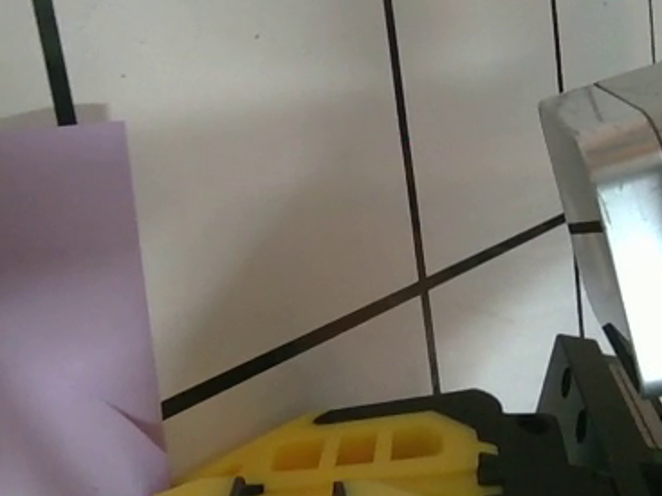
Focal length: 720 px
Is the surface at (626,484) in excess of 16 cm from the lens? nope
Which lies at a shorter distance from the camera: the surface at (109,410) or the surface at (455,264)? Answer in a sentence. The closer one is the surface at (109,410).
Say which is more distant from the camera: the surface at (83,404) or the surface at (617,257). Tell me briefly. Farther: the surface at (83,404)
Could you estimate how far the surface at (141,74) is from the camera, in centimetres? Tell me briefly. Roughly 13.6 cm from the viewpoint.
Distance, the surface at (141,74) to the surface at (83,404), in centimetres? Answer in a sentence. My estimate is 6.4 cm.
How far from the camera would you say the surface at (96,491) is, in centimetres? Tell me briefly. About 13.1 cm.
